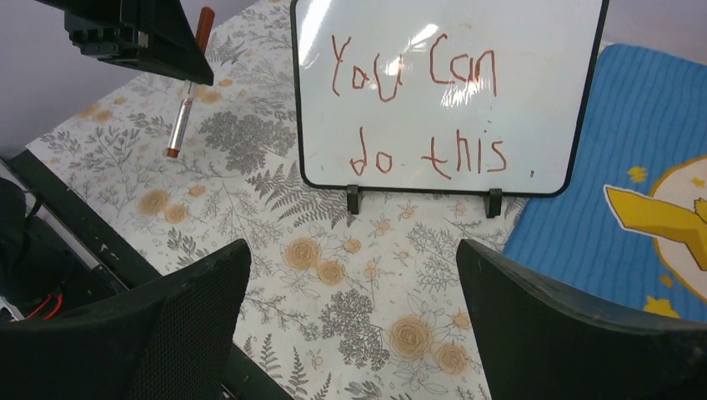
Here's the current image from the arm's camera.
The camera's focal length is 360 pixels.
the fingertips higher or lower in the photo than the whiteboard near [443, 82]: lower
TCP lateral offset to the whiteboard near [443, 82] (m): 0.088 to the right
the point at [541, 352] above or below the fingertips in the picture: below
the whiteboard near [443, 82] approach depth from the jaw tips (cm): 24.8
